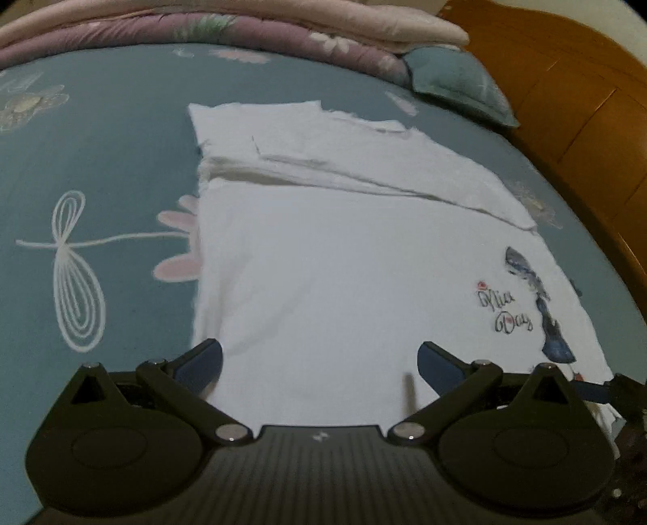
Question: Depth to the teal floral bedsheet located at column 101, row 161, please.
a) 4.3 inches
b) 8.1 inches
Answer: b) 8.1 inches

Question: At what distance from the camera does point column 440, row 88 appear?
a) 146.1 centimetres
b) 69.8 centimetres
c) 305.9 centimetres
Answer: b) 69.8 centimetres

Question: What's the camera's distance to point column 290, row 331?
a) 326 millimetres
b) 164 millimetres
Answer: b) 164 millimetres

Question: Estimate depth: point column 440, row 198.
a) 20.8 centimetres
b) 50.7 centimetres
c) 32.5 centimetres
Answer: c) 32.5 centimetres

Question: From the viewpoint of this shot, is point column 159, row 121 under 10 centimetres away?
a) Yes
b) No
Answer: b) No

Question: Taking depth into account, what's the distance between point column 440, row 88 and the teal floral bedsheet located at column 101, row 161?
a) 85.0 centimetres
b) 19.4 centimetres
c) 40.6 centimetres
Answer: a) 85.0 centimetres

